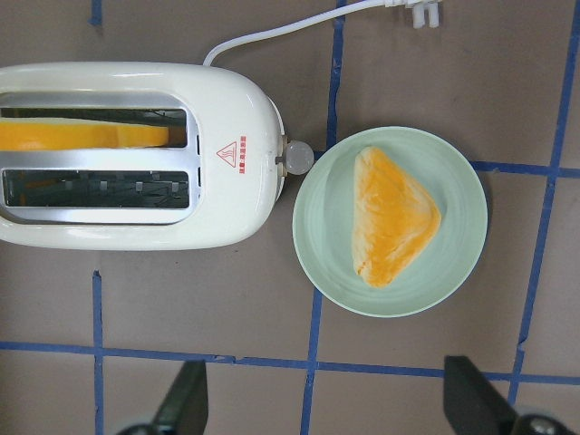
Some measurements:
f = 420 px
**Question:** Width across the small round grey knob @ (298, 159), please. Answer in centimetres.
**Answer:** 2.1 cm

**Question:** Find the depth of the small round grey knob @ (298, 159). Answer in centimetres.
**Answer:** 30.8 cm

